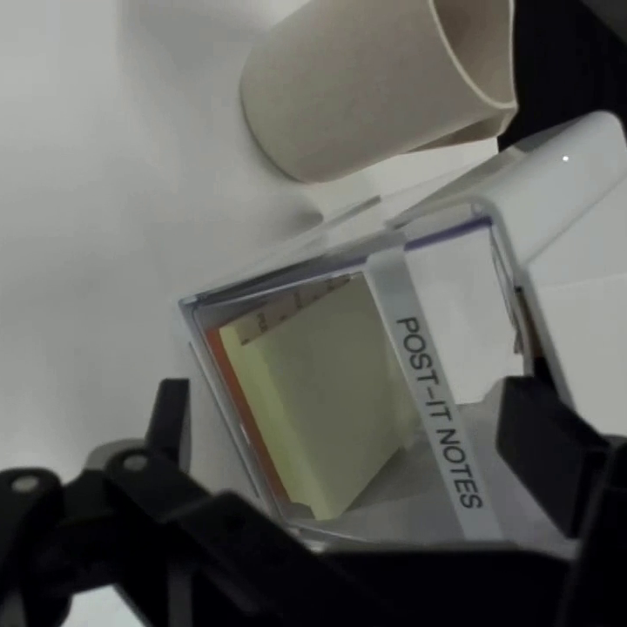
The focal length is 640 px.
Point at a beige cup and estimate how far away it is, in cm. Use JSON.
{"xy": [380, 75], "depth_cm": 24.8}
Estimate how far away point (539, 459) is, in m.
0.144
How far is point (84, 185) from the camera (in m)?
0.239
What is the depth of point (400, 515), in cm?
23.5
